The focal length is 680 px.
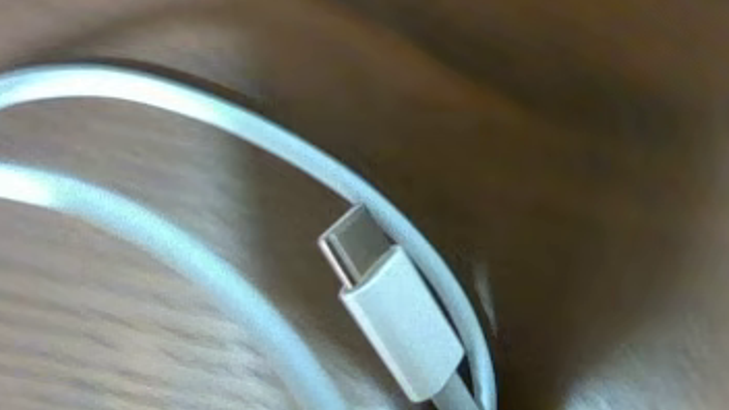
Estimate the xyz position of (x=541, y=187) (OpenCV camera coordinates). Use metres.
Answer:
(0.022, -0.002, 0.080)

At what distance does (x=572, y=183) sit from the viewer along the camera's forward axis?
0.079 metres

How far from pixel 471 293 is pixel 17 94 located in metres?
0.059

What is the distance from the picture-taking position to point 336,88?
0.263ft

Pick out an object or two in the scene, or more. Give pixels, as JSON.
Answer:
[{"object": "white cable", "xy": [139, 226]}]

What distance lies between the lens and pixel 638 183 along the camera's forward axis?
77 millimetres

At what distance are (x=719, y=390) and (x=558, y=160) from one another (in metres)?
0.041

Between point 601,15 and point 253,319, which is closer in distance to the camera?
point 601,15

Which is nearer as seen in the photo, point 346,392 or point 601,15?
point 601,15

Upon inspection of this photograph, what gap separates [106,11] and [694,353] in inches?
3.30

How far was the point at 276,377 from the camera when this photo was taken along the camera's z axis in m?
0.096

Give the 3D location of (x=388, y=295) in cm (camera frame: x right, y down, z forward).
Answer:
(0.3, 1.1, 8.3)

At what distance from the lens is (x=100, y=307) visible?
9.7 centimetres

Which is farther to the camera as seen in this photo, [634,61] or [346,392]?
[346,392]

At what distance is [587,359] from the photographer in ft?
0.286

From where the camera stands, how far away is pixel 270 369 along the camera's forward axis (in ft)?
0.314

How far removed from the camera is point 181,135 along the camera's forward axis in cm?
8.6
